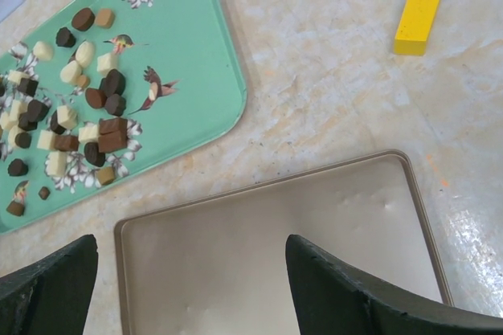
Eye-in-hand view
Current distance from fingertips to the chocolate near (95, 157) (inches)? approx 13.2 inches
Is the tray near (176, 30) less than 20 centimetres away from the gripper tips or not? no
